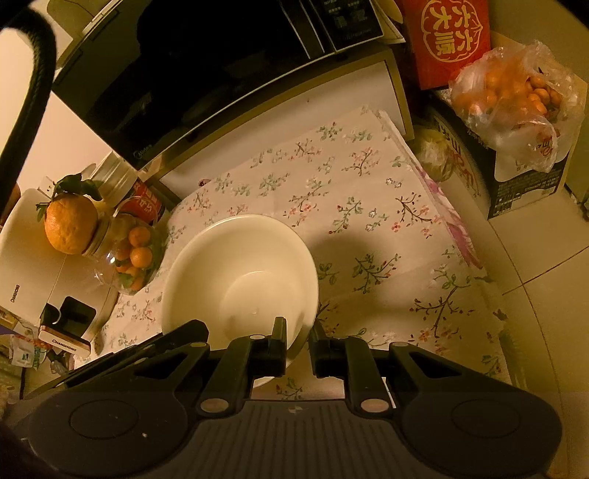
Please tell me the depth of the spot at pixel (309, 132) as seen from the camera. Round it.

17 inches.

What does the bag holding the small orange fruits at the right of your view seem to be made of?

Clear, thin plastic

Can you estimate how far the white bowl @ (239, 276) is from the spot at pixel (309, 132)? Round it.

13 inches.

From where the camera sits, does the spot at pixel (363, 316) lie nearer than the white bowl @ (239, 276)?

No.

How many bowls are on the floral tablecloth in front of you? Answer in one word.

One

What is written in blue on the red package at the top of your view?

The writing on the red package is gold, not blue.

